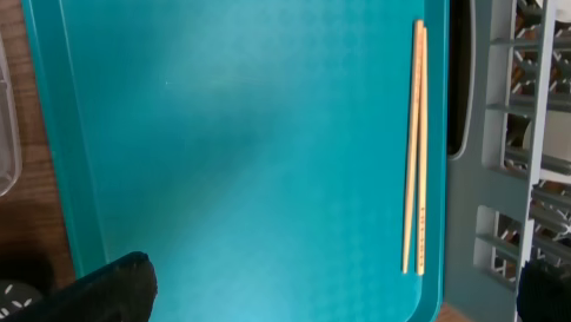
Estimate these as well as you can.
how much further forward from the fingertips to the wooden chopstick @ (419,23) 27.5 centimetres
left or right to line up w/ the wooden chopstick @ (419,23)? right
